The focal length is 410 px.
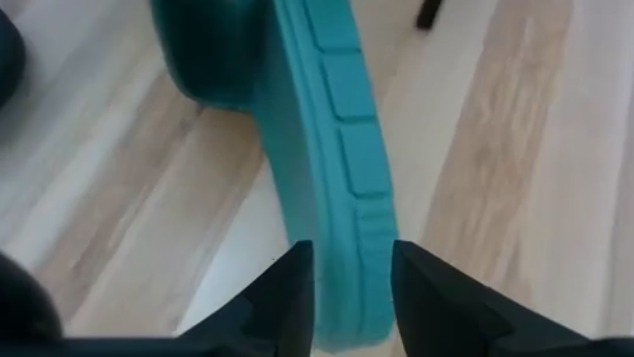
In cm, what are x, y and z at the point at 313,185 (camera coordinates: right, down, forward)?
(-0.1, 0.2, 12.9)

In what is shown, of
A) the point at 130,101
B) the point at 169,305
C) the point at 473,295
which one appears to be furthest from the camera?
the point at 130,101

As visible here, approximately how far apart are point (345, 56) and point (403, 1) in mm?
156

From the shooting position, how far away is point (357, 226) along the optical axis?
126mm

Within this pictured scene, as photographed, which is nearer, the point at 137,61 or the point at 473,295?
the point at 473,295

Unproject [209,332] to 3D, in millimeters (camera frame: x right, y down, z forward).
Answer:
(-15, 22, 59)

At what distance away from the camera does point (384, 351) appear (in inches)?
7.24

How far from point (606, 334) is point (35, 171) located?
29.1 centimetres

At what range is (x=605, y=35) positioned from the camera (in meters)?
0.270

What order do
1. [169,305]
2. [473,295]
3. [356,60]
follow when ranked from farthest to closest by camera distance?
[169,305]
[356,60]
[473,295]

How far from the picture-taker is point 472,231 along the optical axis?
8.26 inches

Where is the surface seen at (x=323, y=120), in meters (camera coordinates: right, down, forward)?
(0.002, -0.018, 0.131)

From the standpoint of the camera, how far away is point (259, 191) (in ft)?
0.689

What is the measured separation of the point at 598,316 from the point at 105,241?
0.241 meters

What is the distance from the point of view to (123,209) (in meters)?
0.201

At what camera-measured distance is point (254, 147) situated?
0.220 m

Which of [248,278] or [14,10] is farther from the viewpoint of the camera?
[14,10]

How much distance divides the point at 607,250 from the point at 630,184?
0.147 ft

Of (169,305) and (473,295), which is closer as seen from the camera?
(473,295)

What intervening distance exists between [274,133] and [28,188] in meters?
0.125

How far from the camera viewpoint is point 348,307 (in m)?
0.125

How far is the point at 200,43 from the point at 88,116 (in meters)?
0.072

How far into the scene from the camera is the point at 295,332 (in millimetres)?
68
